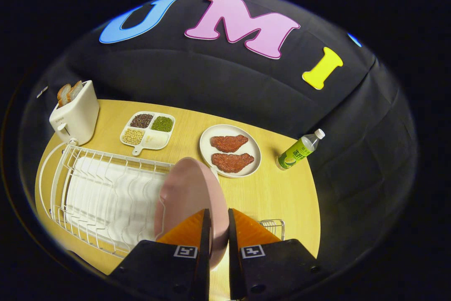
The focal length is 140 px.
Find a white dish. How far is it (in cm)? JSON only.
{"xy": [220, 130], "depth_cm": 46.3}
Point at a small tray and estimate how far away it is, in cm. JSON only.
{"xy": [149, 133], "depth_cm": 37.6}
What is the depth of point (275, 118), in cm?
64.9
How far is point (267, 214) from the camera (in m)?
0.347
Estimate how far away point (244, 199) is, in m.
0.354
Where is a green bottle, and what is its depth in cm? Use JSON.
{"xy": [305, 145], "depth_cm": 35.2}
